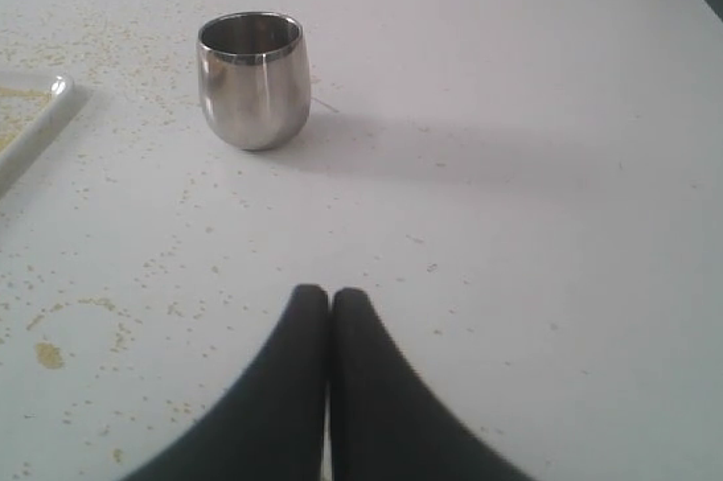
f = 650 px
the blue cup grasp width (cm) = Not in view
cup position in the image = [253, 78]
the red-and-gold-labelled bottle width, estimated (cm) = Can't see any red-and-gold-labelled bottle
